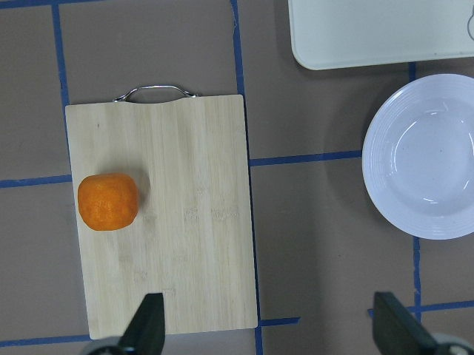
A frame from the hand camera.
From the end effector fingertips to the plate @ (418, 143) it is 420 mm.
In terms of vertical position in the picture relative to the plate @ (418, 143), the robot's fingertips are further down.
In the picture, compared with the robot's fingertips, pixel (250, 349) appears lower.
